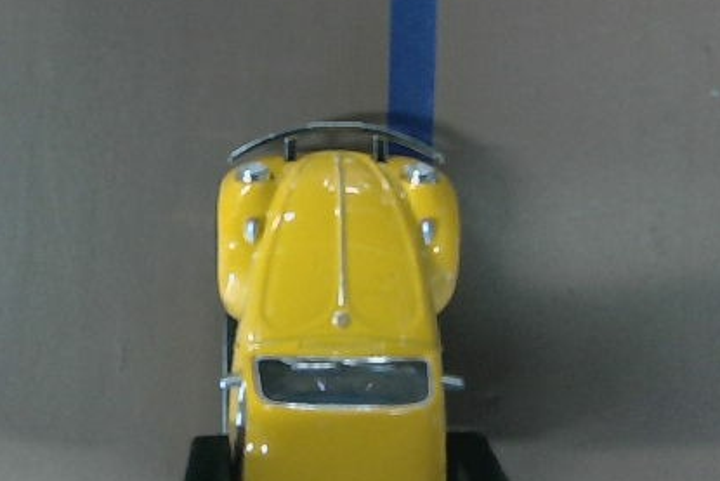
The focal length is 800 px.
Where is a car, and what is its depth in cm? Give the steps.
Position in the image: (340, 231)
Edges: (228, 367), (441, 367)
Size in pixels = 441 - 228 = 213 px
Real size: about 3.8 cm
Depth = focal length * real size / size in pixels = 800 * 3.8 / 213 = 14.3 cm
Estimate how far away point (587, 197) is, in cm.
17.6
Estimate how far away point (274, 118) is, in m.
0.175
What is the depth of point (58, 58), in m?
0.175
